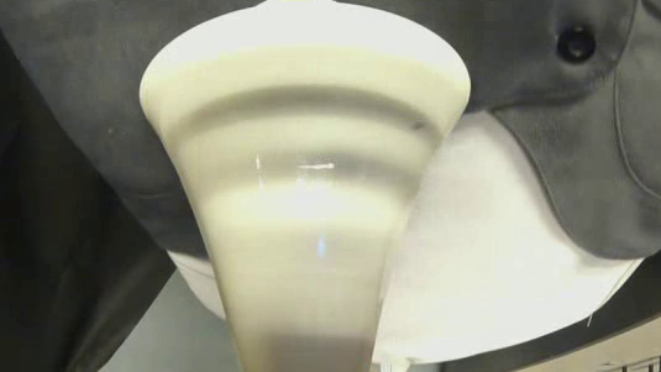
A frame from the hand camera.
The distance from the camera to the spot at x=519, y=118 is 14.7 centimetres.
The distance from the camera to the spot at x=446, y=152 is 16.5 centimetres.
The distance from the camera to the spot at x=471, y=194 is 17.8 centimetres.
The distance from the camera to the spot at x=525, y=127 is 15.0 centimetres.
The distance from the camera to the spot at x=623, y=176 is 15.7 centimetres.
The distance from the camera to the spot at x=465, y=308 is 23.0 centimetres.
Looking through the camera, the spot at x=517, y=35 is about 11.8 centimetres away.
